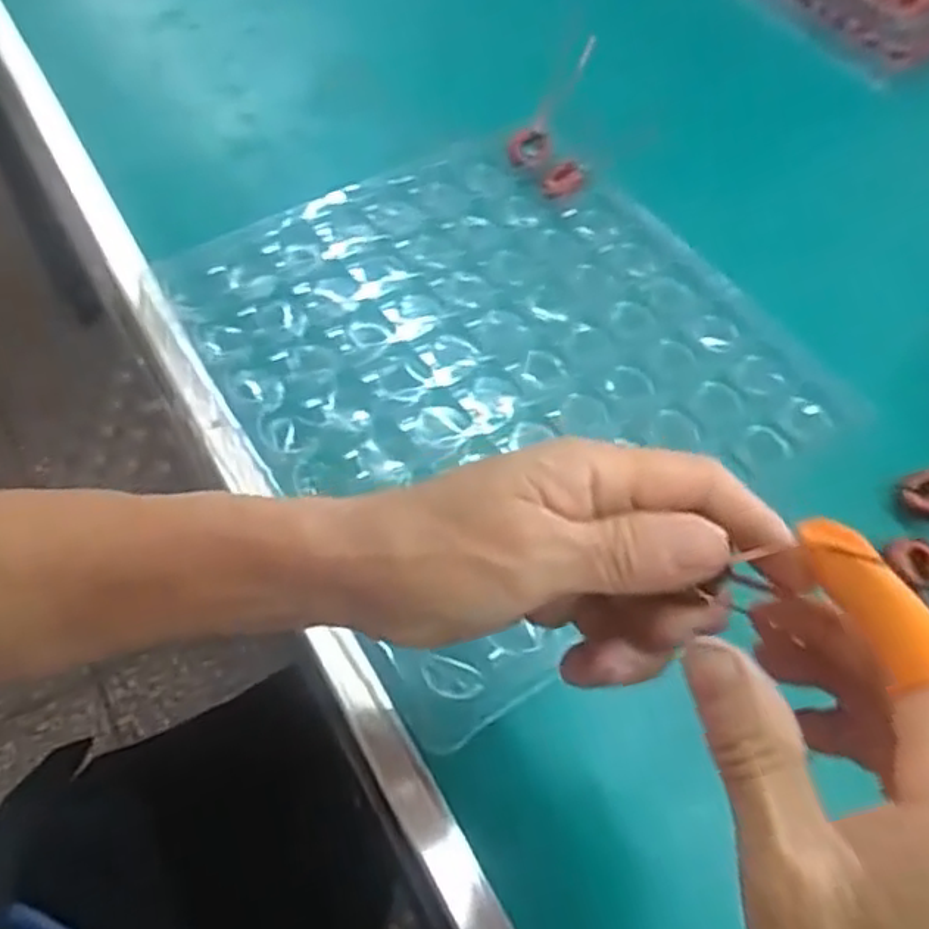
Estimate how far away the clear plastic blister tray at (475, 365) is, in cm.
45.4
